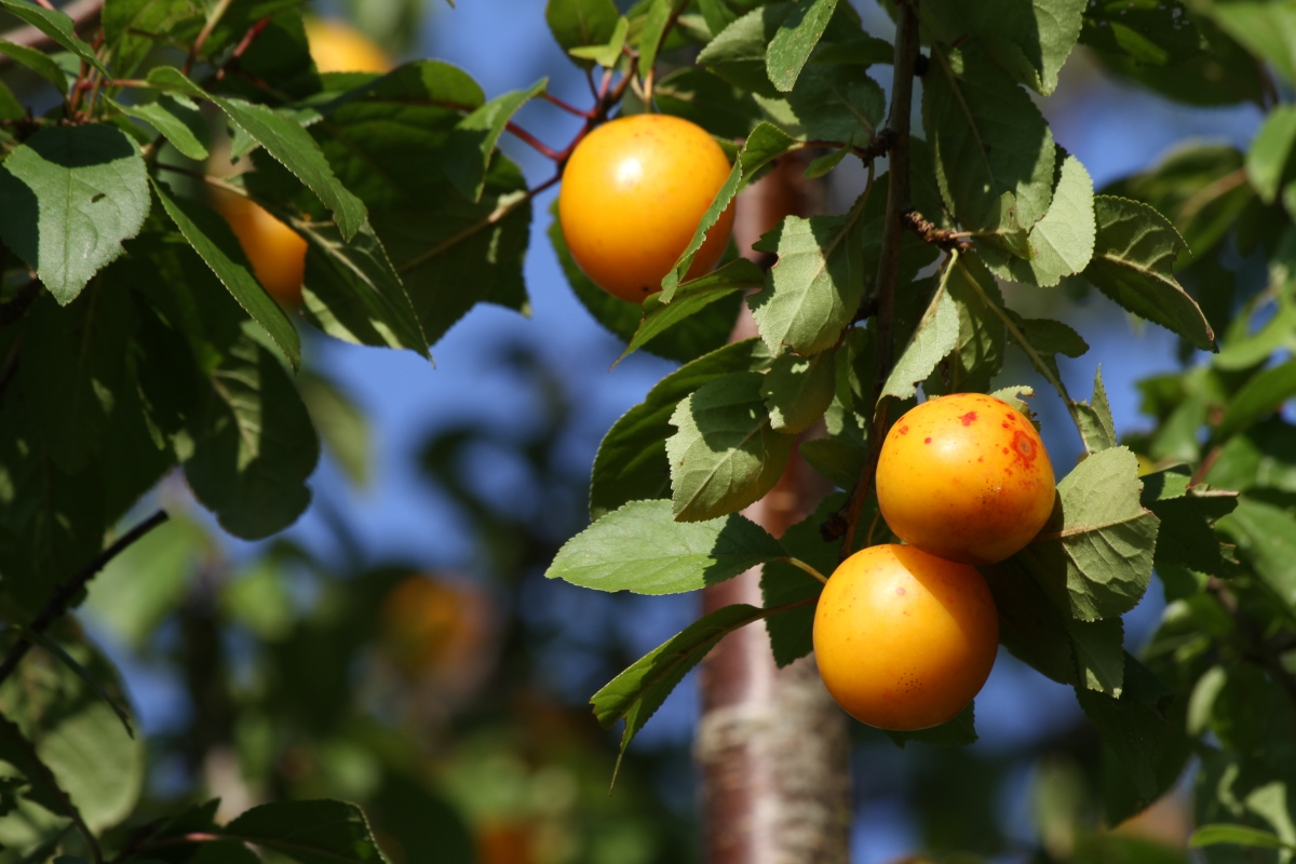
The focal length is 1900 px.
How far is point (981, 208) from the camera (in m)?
0.361
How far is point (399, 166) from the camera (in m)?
0.427
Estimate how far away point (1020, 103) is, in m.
0.361
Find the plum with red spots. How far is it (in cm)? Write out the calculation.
Position in the image: (966, 480)
Edges: (879, 454), (1052, 504)
Size in the image = sqrt((1052 - 879)^2 + (504 - 454)^2) = 180 px
Real size ≈ 3.2 cm
Depth = focal length * real size / size in the image = 1900 * 3.2 / 180 = 33.8 cm
